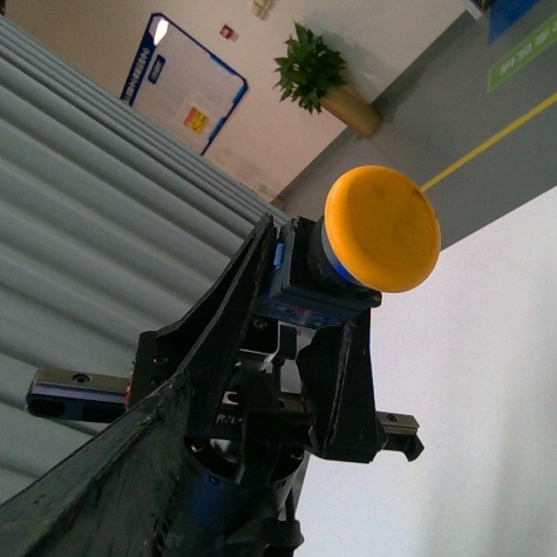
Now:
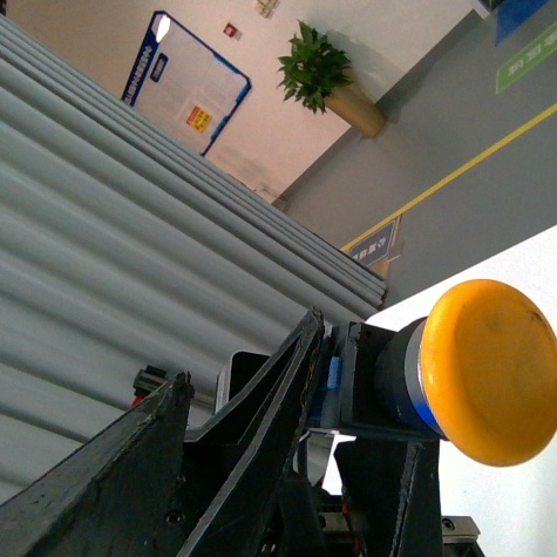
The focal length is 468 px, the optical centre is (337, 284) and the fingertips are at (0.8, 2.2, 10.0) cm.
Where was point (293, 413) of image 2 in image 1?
[248, 288]
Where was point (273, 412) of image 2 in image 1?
[232, 287]
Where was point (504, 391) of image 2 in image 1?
[388, 237]
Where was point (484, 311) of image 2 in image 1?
[373, 182]
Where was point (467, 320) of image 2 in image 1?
[358, 186]
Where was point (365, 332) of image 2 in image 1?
[302, 223]
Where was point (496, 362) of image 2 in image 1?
[382, 218]
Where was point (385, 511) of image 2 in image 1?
[328, 386]
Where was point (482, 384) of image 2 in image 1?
[369, 229]
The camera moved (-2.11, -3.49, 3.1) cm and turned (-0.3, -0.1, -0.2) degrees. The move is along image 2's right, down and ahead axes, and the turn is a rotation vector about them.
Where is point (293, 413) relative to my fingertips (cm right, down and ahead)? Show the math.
Same point in image 1: (248, 288)
Lens distortion: small
With the camera's turn undone = (248, 288) rotated by (0.3, 0.1, 0.2) degrees = (249, 285)
Disparity in y = 285 − 413 = -128 px
Pixels from centre = 285 − 284 = 1 px
Depth = (focal length × move down − pixels from centre × move ahead) ÷ disparity = (468 × (-3.49) − 1 × 3.1) ÷ (-128) = (-1633.32 − 3.1) ÷ (-128) = -1636.42 ÷ (-128) = 12.8 cm
Right of the camera = (x − centre x) × depth ÷ focal length = (293 − 337) × 12.8 ÷ 468 = -1.2 cm
Down from the camera = (y − centre y) × depth ÷ focal length = (413 − 284) × 12.8 ÷ 468 = 3.5 cm
From the fingertips = (right, down, depth) − fingertips = (-1.2, 3.5, 12.8) − (0.8, 2.2, 10.0) = (-2.0, 1.3, 2.8) cm
Would closing now pinch that exact spot? no
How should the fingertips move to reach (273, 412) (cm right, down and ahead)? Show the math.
Same point in image 1: (232, 287)
Lens distortion: small
With the camera's turn undone = (232, 287) rotated by (0.3, 0.1, 0.2) degrees = (233, 284)
Disparity in y = 284 − 412 = -128 px
Pixels from centre = 284 − 284 = 0 px
Depth = (focal length × move down − pixels from centre × move ahead) ÷ disparity = (468 × (-3.49) − 0 × 3.1) ÷ (-128) = (-1633.32 − 0) ÷ (-128) = -1633.32 ÷ (-128) = 12.8 cm
Right of the camera = (x − centre x) × depth ÷ focal length = (273 − 337) × 12.8 ÷ 468 = -1.8 cm
Down from the camera = (y − centre y) × depth ÷ focal length = (412 − 284) × 12.8 ÷ 468 = 3.5 cm
From the fingertips = (right, down, depth) − fingertips = (-1.8, 3.5, 12.8) − (0.8, 2.2, 10.0) = (-2.6, 1.3, 2.8) cm
Would closing now pinch that exact spot? no
